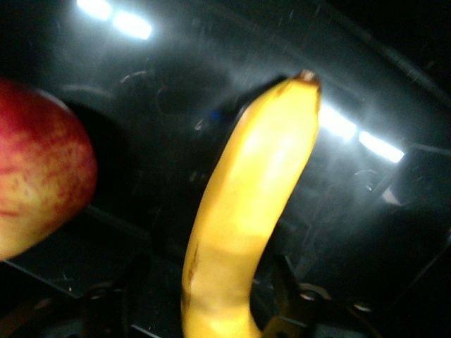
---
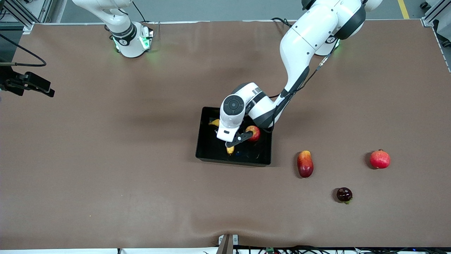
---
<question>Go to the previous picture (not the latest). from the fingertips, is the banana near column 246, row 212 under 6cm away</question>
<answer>No</answer>
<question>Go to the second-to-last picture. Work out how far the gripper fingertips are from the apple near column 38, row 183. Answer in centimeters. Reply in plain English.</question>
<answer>Measured from the fingertips, the apple near column 38, row 183 is 10.7cm away.</answer>
